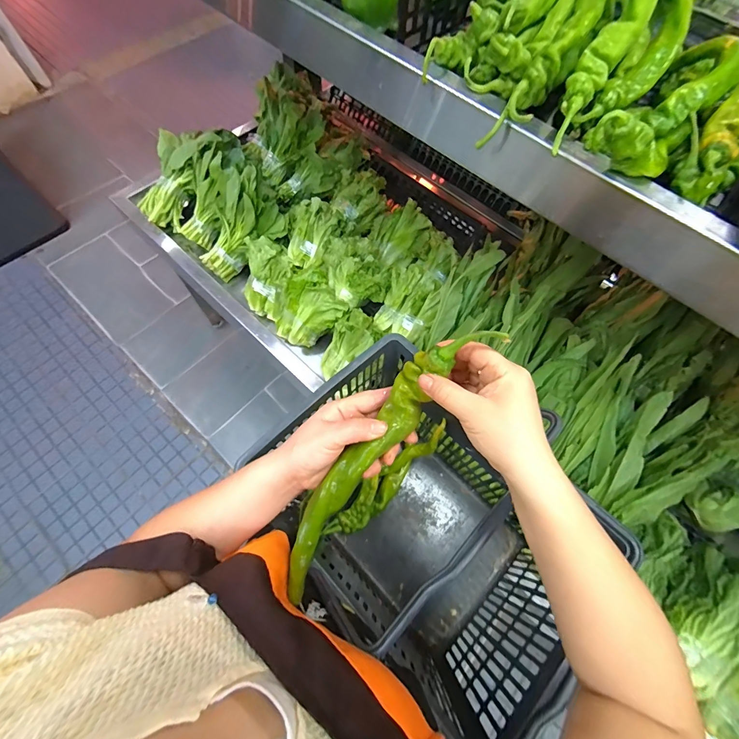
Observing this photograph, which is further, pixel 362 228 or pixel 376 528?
pixel 362 228

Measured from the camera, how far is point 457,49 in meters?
0.379

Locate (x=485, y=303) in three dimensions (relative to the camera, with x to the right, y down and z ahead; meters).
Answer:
(0.241, -0.138, 0.719)

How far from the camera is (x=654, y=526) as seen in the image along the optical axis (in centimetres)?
61.3

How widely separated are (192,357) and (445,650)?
1438mm

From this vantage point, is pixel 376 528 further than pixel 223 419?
No

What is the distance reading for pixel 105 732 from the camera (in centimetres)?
16.6

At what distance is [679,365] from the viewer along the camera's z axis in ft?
2.323

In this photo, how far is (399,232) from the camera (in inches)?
34.69

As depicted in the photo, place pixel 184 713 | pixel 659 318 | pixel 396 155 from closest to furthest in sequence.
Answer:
pixel 184 713 → pixel 659 318 → pixel 396 155

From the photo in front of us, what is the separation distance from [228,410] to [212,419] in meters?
0.070

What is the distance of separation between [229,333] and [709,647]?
1.680m

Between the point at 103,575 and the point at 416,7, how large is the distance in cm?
66.3

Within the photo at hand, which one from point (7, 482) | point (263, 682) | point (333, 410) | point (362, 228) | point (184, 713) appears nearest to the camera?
point (184, 713)

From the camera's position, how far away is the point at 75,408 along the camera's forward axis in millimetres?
1419

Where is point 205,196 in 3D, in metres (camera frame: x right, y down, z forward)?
(-0.408, -0.429, 0.857)

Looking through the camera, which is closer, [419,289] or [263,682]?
[263,682]

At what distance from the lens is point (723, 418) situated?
675 mm

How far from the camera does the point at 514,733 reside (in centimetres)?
36.4

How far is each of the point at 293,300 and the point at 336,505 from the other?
0.533 m

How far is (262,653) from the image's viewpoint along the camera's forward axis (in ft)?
0.762

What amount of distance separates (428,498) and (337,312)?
0.421 meters

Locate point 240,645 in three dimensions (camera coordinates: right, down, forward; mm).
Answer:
(-90, 191, 240)
